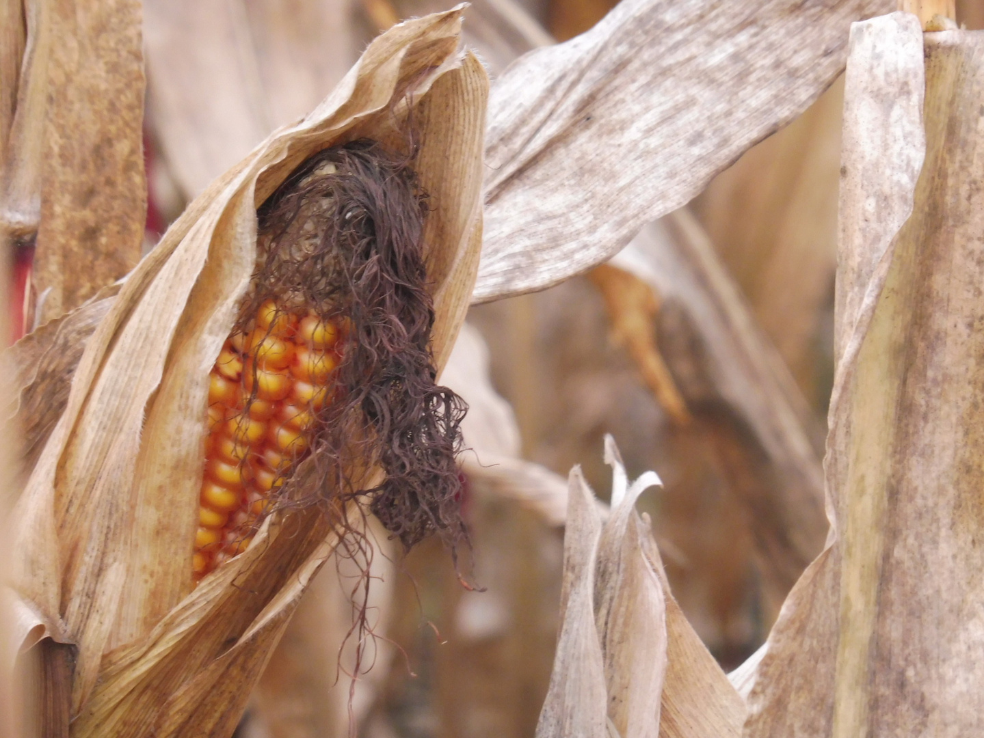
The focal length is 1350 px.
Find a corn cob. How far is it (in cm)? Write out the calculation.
Location: (334, 361)
Endpoints: (313, 499), (363, 139)
Apparent span = sqrt((363 - 313)^2 + (499 - 139)^2) = 363 px
Actual span ≈ 6.8 cm
Depth = focal length * actual span / apparent span = 1350 * 6.8 / 363 = 25.3 cm
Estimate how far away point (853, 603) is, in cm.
25.8
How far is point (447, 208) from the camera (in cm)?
26.5
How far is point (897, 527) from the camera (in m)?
0.258
